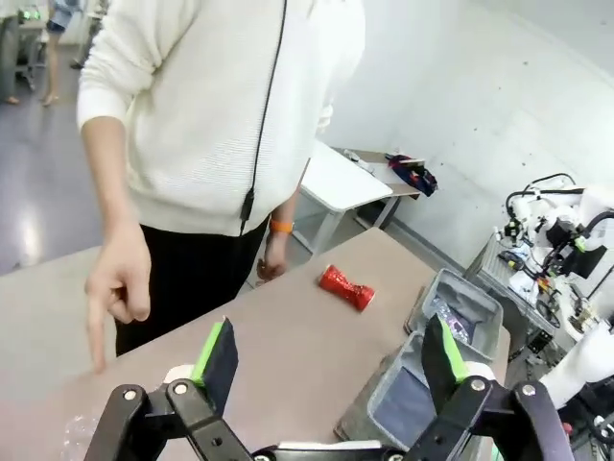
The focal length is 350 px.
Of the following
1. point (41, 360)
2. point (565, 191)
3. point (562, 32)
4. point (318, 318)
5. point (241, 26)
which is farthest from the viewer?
point (562, 32)

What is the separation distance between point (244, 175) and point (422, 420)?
1.780ft

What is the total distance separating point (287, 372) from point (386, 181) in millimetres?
1980

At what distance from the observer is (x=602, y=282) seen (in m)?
2.457

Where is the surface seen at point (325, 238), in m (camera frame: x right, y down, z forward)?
(0.115, 0.023, 2.682)

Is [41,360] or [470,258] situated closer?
[41,360]

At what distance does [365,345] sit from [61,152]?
2.589 meters

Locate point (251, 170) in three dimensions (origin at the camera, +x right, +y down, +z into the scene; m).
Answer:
(-0.098, -0.108, 0.564)

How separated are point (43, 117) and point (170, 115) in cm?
299.9

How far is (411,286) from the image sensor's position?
95.4cm

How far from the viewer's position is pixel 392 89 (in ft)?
10.608

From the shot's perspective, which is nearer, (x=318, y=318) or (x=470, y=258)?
(x=318, y=318)

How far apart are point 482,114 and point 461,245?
1386mm

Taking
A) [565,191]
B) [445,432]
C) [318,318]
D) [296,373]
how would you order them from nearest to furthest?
[445,432] → [296,373] → [318,318] → [565,191]

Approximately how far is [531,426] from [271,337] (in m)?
0.550

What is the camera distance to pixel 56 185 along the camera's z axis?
1.807 meters

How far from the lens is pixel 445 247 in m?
3.597

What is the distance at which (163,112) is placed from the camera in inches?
18.14

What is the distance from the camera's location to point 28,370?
3.070 feet

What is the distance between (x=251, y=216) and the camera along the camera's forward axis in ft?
2.113

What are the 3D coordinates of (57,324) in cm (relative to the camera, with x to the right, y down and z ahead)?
(-107.8, 37.5, 116.5)

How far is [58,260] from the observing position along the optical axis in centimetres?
141.7

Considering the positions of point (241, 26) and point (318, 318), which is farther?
point (318, 318)
